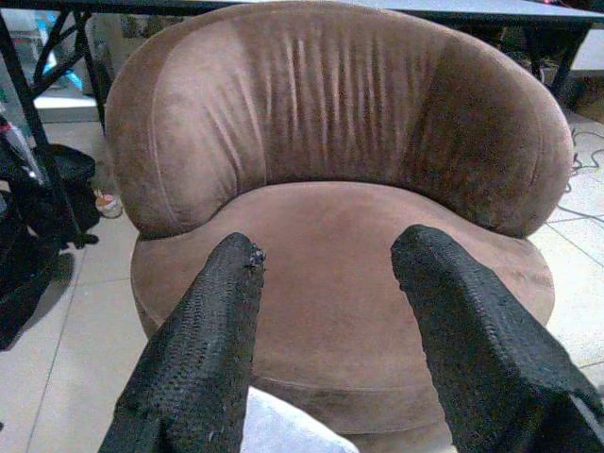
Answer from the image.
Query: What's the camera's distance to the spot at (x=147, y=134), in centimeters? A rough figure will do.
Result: 63
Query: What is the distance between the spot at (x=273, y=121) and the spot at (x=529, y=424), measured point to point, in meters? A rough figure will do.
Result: 0.82
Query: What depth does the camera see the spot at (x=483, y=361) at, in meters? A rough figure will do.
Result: 0.06
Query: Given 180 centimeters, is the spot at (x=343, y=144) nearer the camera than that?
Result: Yep.
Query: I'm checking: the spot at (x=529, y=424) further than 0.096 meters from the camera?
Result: Nope.
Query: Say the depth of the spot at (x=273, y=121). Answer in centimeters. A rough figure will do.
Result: 83
